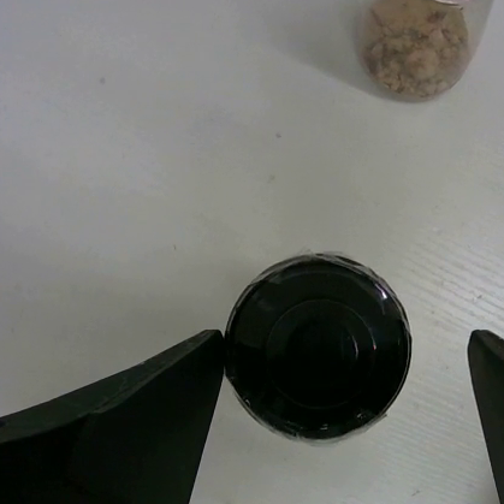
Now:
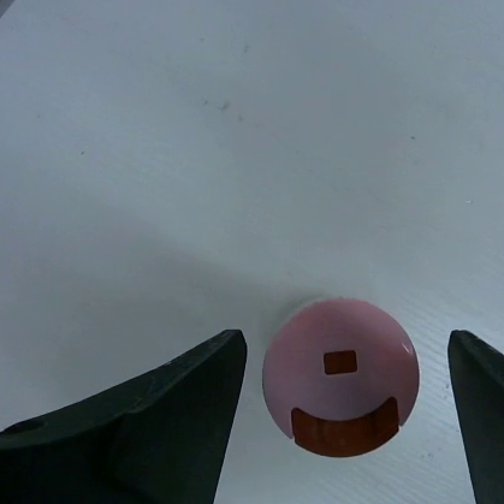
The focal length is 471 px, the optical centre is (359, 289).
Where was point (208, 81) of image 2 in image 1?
out of view
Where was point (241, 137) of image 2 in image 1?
out of view
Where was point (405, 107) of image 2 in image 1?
out of view
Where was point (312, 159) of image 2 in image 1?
out of view
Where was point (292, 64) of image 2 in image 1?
out of view
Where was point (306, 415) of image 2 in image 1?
moved
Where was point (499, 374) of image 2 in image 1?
on the gripper
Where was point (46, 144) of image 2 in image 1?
out of view
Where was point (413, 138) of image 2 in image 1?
out of view
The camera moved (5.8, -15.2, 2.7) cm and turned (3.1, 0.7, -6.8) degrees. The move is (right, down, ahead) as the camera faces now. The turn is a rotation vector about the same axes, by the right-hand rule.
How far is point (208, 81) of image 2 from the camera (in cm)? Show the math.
Same point in image 1: out of view, so can't triangulate
Estimated depth ≈ 25.2 cm
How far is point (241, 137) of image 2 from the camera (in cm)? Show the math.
Same point in image 1: out of view, so can't triangulate
Estimated depth ≈ 25.0 cm
